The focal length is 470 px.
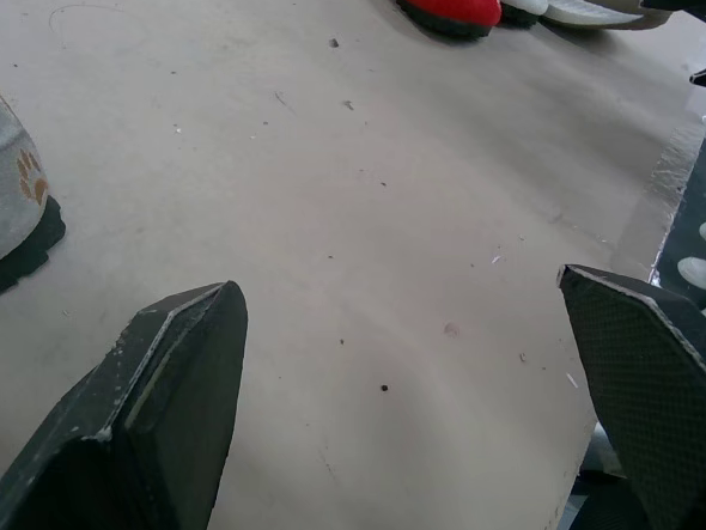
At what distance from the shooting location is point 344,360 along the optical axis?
0.464 ft

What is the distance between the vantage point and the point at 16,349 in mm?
117

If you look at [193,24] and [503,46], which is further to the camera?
[503,46]

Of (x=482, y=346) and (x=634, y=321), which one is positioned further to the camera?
(x=482, y=346)

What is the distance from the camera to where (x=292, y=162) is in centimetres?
19.1

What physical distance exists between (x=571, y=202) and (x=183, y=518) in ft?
0.734

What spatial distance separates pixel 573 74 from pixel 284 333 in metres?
0.308

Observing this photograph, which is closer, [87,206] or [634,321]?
[634,321]

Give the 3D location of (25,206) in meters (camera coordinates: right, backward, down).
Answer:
(-0.094, -0.136, -0.017)

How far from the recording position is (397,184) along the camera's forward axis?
20.2 cm

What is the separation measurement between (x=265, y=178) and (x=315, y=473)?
107 mm

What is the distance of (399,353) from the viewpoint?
149 millimetres

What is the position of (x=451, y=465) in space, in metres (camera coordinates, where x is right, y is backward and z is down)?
(0.027, -0.131, 0.056)

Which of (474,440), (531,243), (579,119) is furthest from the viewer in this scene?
(579,119)

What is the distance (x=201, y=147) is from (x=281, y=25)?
0.377 ft

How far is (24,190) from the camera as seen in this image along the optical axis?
0.135 m

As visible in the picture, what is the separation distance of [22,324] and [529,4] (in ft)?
1.266

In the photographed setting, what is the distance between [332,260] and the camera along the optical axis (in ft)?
0.541

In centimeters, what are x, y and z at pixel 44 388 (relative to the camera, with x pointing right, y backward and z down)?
(-7.4, -11.3, 3.0)

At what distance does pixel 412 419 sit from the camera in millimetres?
136

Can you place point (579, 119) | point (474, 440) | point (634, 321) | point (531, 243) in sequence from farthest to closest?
point (579, 119)
point (531, 243)
point (474, 440)
point (634, 321)

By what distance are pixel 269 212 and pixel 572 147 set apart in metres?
0.192

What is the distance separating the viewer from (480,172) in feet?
0.740
